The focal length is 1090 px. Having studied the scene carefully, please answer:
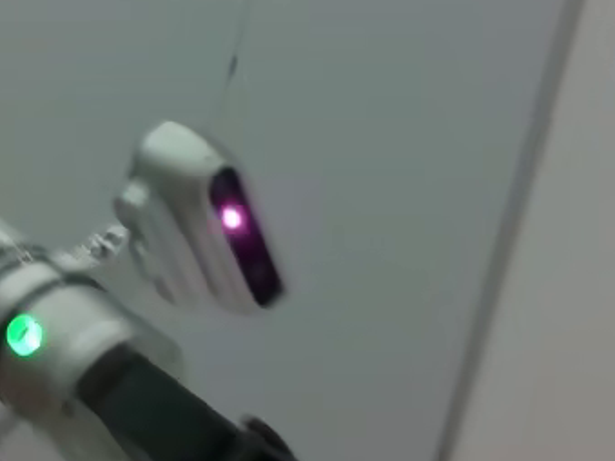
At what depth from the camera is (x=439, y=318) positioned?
1424 mm

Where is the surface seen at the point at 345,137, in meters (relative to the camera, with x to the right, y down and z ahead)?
(0.048, -0.119, 1.401)

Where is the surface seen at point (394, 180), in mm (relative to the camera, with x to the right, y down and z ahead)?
(110, -64, 1407)

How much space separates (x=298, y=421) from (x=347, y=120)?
397 millimetres

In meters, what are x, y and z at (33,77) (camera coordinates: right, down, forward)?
(-0.354, -0.199, 1.397)

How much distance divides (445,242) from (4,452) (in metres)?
0.650

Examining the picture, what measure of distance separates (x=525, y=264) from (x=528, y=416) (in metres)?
0.204

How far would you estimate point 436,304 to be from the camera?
4.667 ft

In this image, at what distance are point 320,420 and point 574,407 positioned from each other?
41.8 centimetres

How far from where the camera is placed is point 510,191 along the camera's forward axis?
1406mm

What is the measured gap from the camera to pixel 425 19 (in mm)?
1382

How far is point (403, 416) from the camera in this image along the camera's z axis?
4.721 ft

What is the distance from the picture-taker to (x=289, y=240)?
141.7 centimetres

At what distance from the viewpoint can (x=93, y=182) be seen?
1.413 m

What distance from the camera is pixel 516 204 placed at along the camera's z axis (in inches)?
55.25

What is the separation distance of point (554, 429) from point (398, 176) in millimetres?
400

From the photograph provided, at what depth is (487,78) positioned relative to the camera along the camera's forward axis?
4.562 ft

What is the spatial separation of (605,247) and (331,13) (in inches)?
18.45
